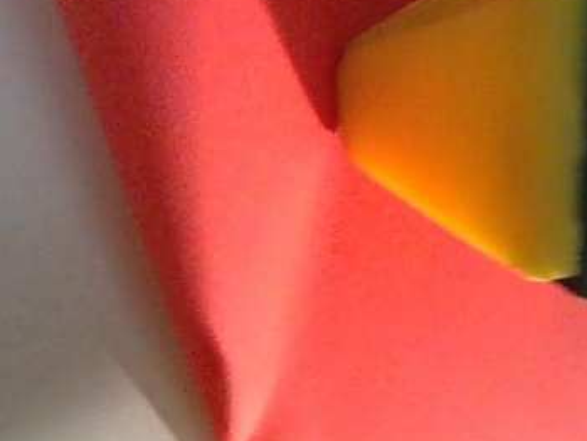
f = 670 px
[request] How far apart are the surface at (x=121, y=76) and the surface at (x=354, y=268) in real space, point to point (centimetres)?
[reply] About 4.4 cm.
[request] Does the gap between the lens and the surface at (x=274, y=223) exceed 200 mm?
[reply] No.
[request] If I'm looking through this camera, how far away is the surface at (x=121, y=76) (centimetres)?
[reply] The camera is 8.0 cm from the surface at (x=121, y=76).
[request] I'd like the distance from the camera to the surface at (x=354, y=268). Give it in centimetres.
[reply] Somewhere near 10.2 cm.
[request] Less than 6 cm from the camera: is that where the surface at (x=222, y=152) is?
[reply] No.
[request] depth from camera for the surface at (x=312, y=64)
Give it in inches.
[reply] Roughly 3.7 in from the viewpoint.
